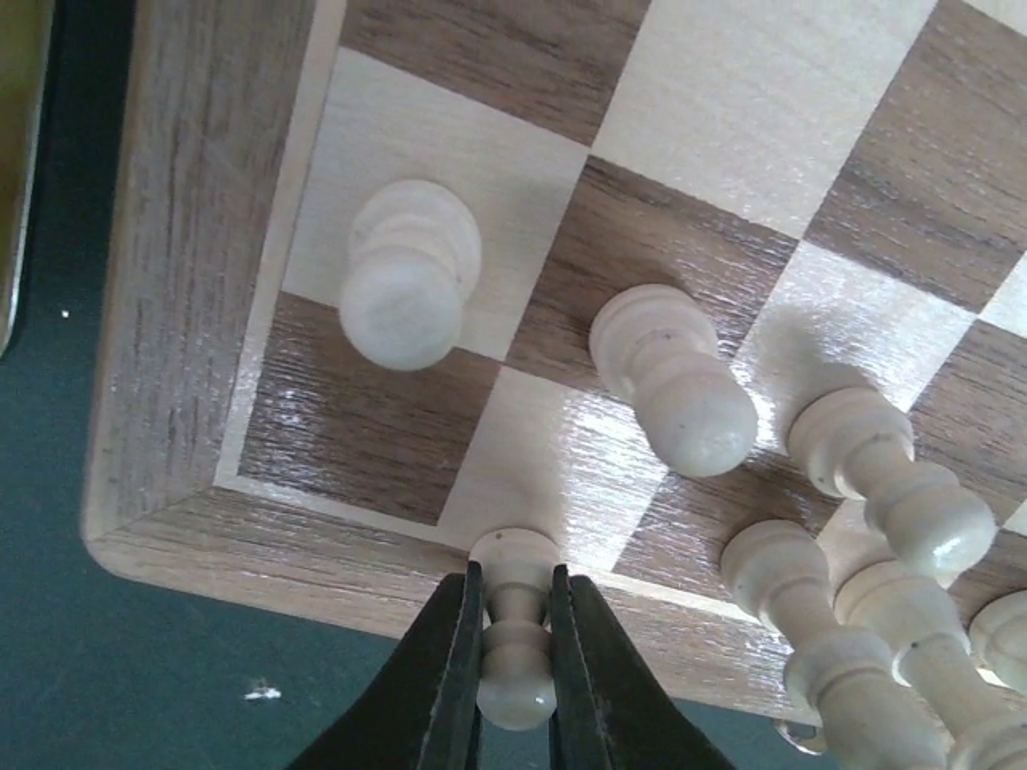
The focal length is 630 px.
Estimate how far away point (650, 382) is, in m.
0.068
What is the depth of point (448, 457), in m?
0.094
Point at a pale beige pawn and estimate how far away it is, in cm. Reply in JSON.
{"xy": [878, 729], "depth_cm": 7.3}
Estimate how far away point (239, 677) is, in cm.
14.6
